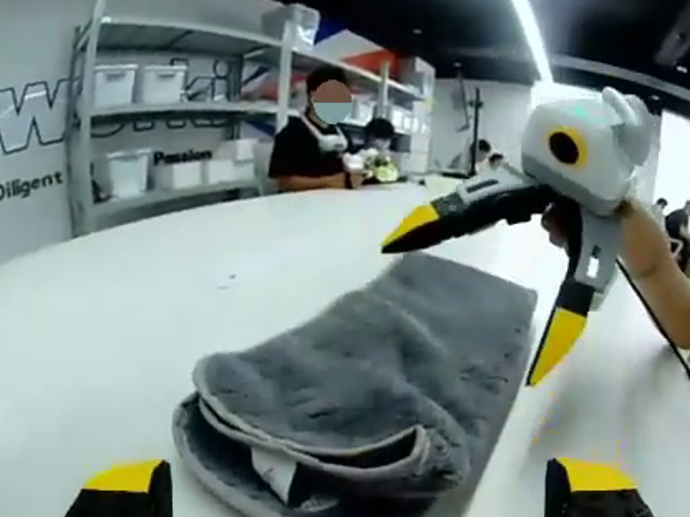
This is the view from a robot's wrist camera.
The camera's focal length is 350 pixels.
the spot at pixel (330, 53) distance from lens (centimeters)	385.3
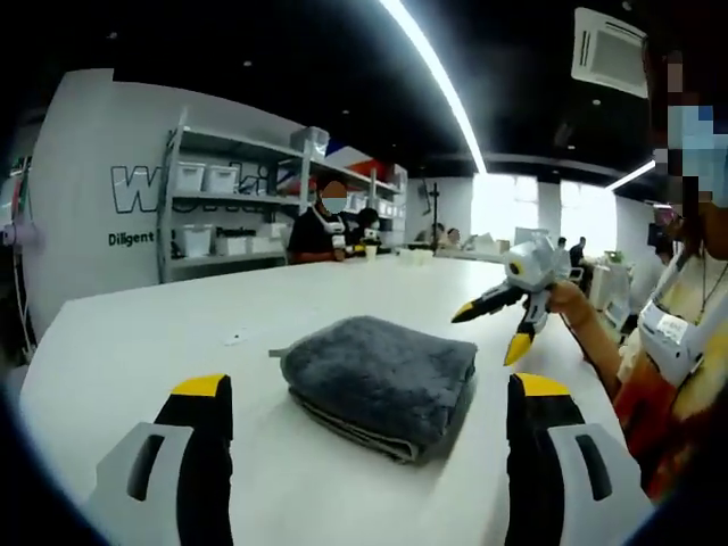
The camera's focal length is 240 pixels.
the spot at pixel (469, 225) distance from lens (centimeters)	583.9
